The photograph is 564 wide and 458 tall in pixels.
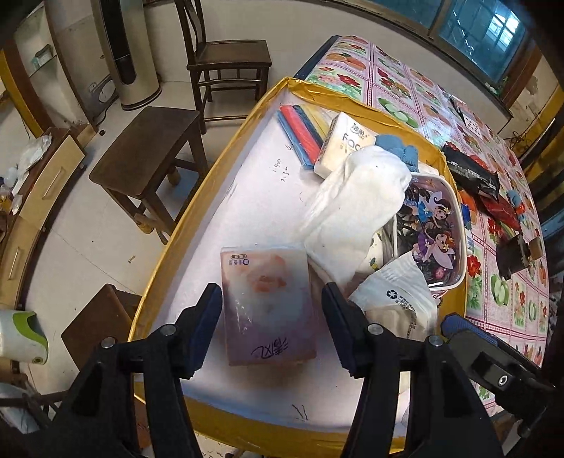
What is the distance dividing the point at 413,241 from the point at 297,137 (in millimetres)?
139

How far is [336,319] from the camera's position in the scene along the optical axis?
0.089 m

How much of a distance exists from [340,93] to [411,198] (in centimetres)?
14.8

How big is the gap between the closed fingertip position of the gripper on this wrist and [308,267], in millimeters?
32

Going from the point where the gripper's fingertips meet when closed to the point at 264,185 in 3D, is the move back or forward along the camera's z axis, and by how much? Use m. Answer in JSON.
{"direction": "forward", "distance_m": 0.057}

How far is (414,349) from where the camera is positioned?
6.2 centimetres

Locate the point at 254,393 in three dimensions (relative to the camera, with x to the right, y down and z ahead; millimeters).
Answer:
(-12, 114, 121)

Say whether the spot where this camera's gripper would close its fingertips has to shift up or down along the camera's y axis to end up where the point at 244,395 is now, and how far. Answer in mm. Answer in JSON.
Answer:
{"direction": "down", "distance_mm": 80}

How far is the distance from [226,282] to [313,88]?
22.4 cm

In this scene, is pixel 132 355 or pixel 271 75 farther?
pixel 271 75

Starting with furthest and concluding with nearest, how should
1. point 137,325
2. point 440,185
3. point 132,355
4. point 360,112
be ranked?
point 360,112 > point 440,185 > point 137,325 > point 132,355

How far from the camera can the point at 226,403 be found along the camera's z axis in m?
0.115

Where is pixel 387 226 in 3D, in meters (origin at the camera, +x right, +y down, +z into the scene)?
(0.091, -0.004, 0.153)

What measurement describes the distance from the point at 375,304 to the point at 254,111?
171mm

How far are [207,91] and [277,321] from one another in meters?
1.590

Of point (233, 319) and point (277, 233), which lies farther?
point (277, 233)

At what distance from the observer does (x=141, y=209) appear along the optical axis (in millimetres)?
818

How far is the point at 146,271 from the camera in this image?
0.881 meters

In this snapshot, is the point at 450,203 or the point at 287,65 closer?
the point at 450,203

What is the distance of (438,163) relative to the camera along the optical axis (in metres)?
0.204

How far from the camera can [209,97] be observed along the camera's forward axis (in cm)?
131.3

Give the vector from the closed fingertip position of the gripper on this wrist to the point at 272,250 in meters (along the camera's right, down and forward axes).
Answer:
(0.001, -0.022, 0.006)

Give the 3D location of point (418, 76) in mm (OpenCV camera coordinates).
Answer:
(452, -473, 422)

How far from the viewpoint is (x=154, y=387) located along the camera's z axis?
45 mm

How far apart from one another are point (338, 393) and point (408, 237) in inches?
5.18

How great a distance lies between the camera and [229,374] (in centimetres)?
12.5

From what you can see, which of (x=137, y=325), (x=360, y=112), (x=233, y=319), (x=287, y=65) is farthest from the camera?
(x=287, y=65)
